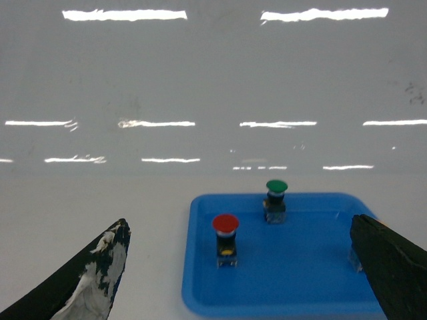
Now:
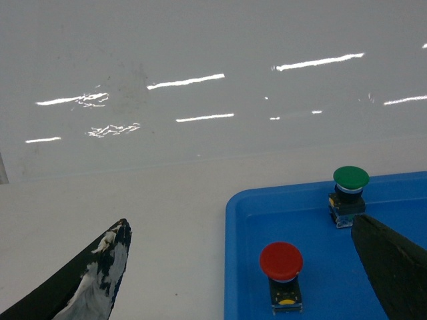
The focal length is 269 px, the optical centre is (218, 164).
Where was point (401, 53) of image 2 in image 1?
[322, 119]
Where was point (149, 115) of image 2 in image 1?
[136, 136]
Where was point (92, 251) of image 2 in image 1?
on the gripper
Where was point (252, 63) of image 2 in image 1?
[221, 109]
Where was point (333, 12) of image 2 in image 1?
[279, 85]
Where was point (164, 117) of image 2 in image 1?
[148, 139]
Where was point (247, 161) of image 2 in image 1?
[209, 180]
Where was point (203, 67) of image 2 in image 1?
[184, 106]
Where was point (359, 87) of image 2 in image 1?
[294, 137]
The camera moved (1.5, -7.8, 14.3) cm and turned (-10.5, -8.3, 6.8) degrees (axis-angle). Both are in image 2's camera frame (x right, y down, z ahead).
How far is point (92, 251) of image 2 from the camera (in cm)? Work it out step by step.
In image 1: it moves with the camera, so can't triangulate
Depth by eye ≈ 7.8 cm
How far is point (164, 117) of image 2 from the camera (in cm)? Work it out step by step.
In image 1: (148, 139)
Lens distortion: small
With the camera's turn undone = (148, 139) rotated by (10.5, 8.3, -6.8) degrees = (181, 96)
Parallax in y = 96 - 117 = -21 px
Pixels from centre = 96 - 164 = -68 px
Depth = (focal length * move down - pixels from centre * move ahead) / parallax = (269 * (-7.8) - (-68) * 14.3) / (-21) = (-2098.2 - (-972.4)) / (-21) = -1125.8 / (-21) = 53.6 cm
